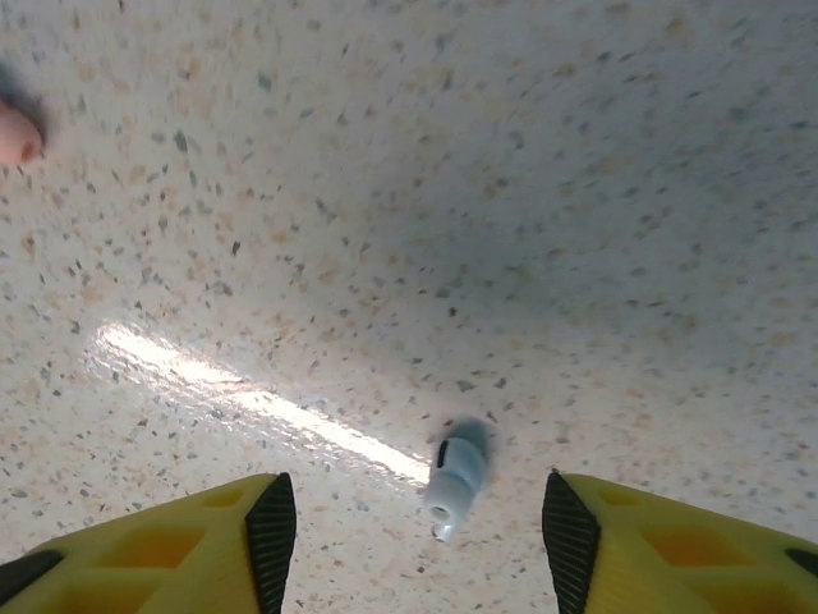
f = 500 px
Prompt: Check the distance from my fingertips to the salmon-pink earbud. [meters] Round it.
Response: roughly 0.13m

